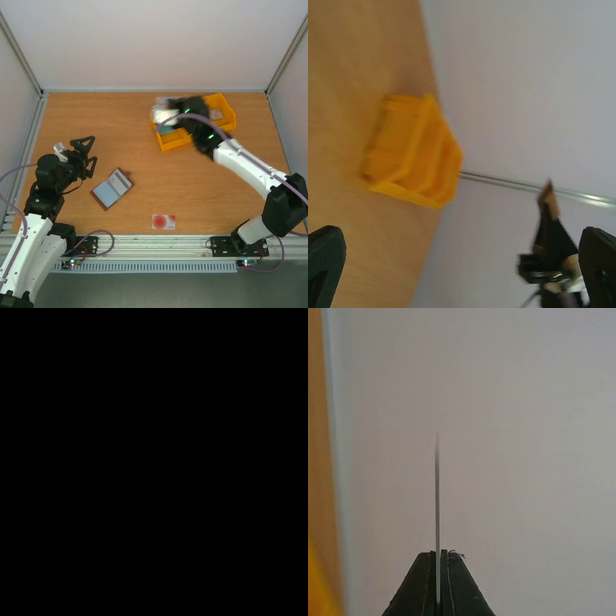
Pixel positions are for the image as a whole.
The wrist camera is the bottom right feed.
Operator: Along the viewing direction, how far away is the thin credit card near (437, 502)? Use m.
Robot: 0.459 m
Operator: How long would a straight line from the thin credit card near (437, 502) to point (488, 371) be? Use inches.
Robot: 8.0 in
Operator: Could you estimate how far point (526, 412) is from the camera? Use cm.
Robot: 41.9 cm
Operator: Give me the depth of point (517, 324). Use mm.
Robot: 414 mm
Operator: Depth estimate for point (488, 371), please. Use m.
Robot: 0.429 m
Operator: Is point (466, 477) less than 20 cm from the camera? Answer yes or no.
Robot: no
